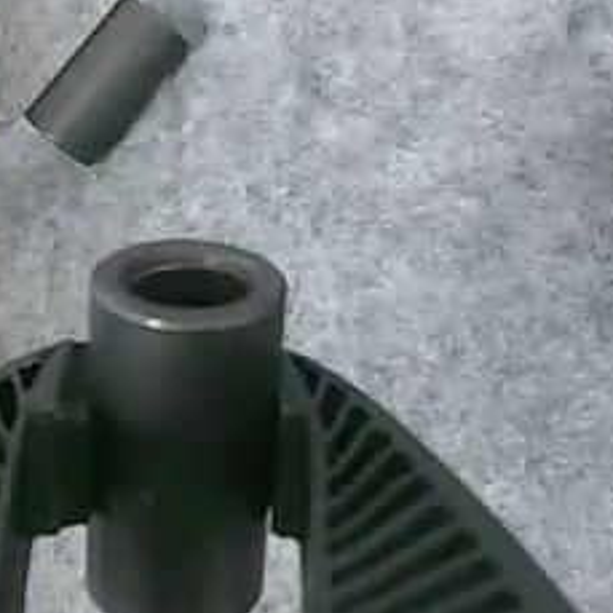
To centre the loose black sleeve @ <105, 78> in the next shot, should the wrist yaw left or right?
Left.
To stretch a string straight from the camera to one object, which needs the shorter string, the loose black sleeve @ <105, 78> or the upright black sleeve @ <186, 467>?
The upright black sleeve.
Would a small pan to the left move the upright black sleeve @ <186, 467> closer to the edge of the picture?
No.
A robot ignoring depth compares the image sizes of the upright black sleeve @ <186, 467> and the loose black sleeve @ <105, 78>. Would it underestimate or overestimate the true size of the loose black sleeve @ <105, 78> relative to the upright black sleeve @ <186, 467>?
Underestimate.
